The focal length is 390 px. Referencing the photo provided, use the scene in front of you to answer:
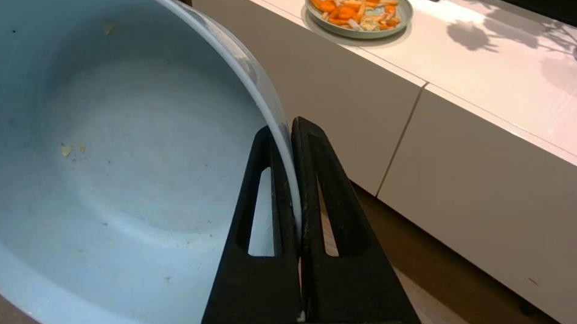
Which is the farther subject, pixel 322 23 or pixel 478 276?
pixel 478 276

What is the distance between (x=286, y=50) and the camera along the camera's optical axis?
77.4 cm

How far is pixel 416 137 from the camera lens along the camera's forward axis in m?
0.689

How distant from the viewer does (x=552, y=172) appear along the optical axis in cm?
56.7

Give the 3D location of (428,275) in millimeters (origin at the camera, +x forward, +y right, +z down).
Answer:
(872, 298, 244)

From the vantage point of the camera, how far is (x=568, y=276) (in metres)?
0.652

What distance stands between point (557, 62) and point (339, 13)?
379 mm

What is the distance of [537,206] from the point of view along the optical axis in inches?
24.25

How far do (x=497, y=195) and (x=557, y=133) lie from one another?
0.418ft

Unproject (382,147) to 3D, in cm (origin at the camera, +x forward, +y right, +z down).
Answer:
(75.7, 17.4, -2.7)

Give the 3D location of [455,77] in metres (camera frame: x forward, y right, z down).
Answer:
(0.644, 0.265, -0.135)

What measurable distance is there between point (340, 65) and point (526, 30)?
369mm

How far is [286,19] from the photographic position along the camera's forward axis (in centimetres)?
72.5

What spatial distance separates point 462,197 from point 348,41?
13.17 inches

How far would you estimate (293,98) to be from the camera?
0.849 m

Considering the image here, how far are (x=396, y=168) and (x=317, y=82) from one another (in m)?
0.225

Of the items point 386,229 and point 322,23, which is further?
point 386,229

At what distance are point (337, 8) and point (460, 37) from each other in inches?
8.98

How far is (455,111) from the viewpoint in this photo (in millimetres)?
611

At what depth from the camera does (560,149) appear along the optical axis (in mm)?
558

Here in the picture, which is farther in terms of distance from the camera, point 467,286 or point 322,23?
point 467,286
